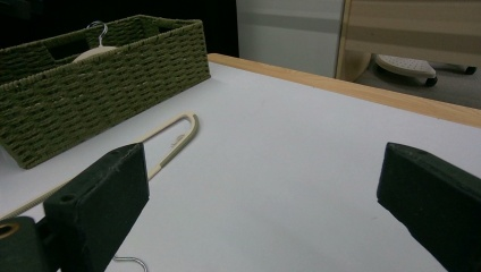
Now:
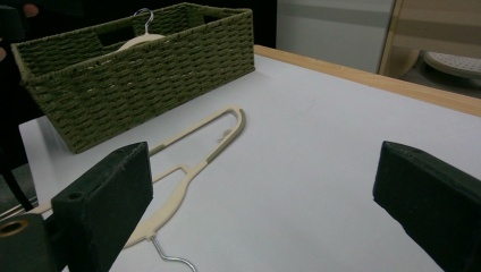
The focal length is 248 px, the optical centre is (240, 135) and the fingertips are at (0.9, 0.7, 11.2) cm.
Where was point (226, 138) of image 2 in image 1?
[179, 143]
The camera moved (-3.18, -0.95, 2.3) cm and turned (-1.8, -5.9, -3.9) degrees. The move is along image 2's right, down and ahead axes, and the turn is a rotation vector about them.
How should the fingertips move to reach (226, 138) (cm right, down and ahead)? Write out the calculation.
Same point in image 1: (179, 143)
Lens distortion: small
Corrected for the turn = (179, 143) rotated by (1.8, 5.9, 3.9) degrees = (205, 132)
Disparity in x = 205 − 226 = -21 px
Pixels from centre = 205 − 240 = -35 px
Depth = (focal length × move right − pixels from centre × move ahead) ÷ disparity = (248 × (-3.18) − (-35) × 2.3) ÷ (-21) = (-788.64 − (-80.5)) ÷ (-21) = -708.14 ÷ (-21) = 33.7 cm
Right of the camera = (x − centre x) × depth ÷ focal length = (226 − 240) × 33.7 ÷ 248 = -1.9 cm
Down from the camera = (y − centre y) × depth ÷ focal length = (138 − 135) × 33.7 ÷ 248 = 0.4 cm
From the fingertips = (right, down, depth) − fingertips = (-1.9, 0.4, 33.7) − (0.9, 0.7, 11.2) = (-2.8, -0.3, 22.5) cm
Is that point where the fingertips would close? no
